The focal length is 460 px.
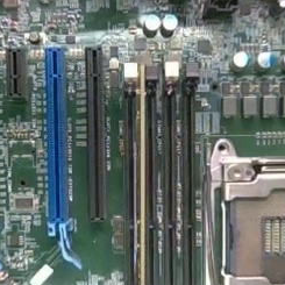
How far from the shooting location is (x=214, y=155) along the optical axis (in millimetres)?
246

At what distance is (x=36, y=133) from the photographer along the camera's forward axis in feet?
0.80

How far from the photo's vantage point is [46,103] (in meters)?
0.24

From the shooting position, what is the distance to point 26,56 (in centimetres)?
24.1

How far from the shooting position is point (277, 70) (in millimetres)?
249

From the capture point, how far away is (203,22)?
247 millimetres

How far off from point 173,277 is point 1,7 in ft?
0.56

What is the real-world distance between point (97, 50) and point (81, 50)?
0.042 ft

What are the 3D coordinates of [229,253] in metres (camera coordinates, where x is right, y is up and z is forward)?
(0.046, -0.059, 0.246)

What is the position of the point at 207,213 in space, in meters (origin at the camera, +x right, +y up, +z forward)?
(0.034, -0.037, 0.242)

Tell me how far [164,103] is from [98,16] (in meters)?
0.06

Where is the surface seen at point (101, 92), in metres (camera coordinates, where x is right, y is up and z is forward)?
(-0.021, 0.026, 0.240)

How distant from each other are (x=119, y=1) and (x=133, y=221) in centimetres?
11.7

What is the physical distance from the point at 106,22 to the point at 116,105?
44mm

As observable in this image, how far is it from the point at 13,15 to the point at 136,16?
66 mm

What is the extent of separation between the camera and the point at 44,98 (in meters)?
0.24

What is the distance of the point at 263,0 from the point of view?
0.25 meters

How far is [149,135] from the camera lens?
0.24 metres
